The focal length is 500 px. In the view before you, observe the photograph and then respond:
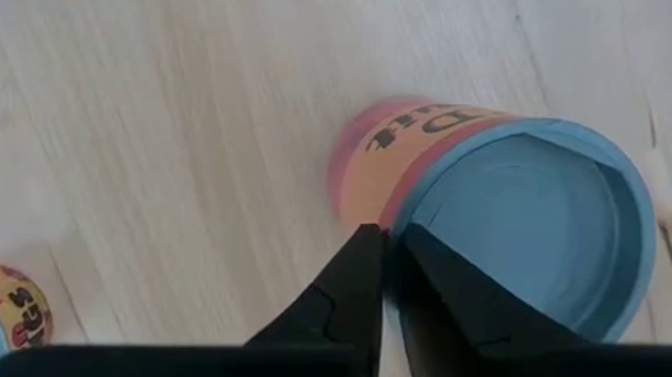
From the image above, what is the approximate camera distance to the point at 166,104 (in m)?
0.198

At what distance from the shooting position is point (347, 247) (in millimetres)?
90

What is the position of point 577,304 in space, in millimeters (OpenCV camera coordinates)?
(62, 29, 124)

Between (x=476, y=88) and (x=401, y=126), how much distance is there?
5.8 cm

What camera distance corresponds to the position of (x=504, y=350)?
0.183 feet

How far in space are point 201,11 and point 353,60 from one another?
0.063 m

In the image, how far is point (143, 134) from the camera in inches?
7.90

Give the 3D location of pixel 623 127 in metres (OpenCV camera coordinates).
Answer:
(0.138, -0.029, 0.229)

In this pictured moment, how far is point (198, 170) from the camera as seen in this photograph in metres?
0.202

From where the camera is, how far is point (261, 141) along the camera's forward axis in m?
0.198

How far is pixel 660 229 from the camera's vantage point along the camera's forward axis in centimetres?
23.6

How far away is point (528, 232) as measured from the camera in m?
0.121

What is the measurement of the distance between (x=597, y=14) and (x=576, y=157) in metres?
0.142

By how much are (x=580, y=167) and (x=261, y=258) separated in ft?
0.434

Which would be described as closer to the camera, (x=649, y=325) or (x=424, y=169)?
(x=424, y=169)

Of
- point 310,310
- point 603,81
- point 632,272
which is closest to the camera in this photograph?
point 310,310

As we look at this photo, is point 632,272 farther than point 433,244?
Yes

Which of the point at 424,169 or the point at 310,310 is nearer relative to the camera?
the point at 310,310

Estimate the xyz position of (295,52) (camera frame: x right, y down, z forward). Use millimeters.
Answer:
(-16, -54, 191)

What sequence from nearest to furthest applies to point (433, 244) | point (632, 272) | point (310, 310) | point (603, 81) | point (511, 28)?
point (310, 310)
point (433, 244)
point (632, 272)
point (511, 28)
point (603, 81)

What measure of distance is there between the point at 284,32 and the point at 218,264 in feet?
0.327

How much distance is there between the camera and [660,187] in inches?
9.17

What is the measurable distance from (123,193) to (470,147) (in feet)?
0.514
